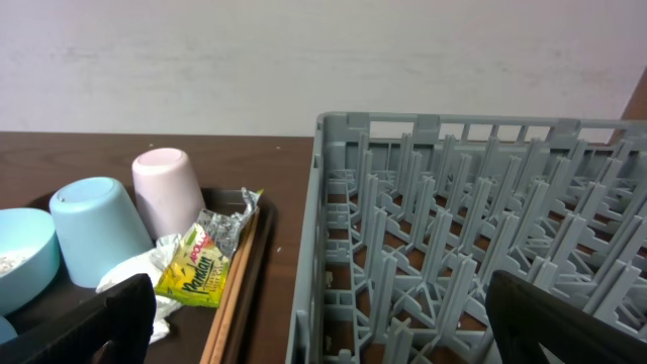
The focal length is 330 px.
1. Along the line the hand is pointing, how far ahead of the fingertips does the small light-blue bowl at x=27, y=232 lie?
Approx. 208 millimetres
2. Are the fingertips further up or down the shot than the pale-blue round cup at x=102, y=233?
Down
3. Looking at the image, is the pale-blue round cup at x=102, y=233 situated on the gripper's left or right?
Left
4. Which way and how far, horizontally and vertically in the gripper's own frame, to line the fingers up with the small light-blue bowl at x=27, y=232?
303 millimetres to the left, 116 millimetres down
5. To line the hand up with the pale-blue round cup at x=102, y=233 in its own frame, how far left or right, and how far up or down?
191 millimetres to the left, 88 millimetres down
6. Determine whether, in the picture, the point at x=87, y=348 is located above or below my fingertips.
Below
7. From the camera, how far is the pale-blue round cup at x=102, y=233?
Approx. 284 millimetres
